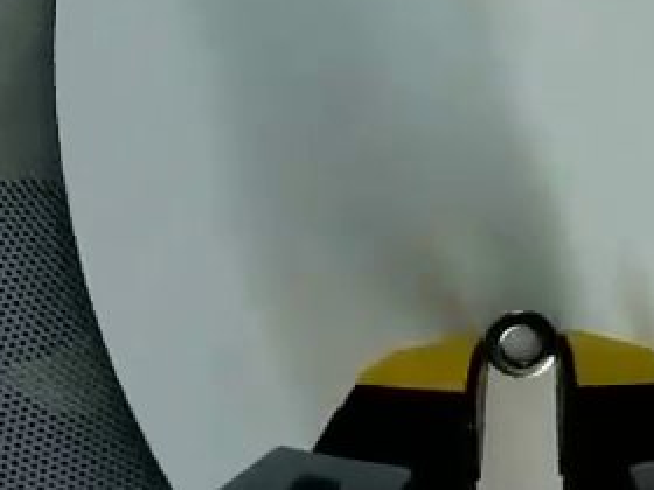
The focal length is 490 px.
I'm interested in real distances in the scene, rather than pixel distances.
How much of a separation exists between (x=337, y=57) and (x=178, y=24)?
0.208ft

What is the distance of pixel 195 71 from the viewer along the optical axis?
154 mm

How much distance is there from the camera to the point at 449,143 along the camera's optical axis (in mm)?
128

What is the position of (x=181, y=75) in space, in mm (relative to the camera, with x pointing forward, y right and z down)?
(156, -52, -52)

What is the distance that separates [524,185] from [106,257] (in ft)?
0.475

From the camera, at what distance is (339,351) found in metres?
0.142

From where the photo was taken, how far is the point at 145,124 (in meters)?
0.161

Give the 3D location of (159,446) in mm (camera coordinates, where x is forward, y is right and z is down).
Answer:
(168, -68, 77)

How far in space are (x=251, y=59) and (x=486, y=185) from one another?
82 millimetres

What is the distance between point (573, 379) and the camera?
0.284ft

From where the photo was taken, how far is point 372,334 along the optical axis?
139 millimetres

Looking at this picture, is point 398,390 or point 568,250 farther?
point 568,250

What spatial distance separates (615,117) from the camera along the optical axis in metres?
0.113

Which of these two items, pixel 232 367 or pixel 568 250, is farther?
pixel 232 367

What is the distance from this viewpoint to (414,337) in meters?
0.135

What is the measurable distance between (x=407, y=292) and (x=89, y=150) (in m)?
0.127

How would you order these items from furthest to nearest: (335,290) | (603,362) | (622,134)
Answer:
(335,290) > (622,134) > (603,362)
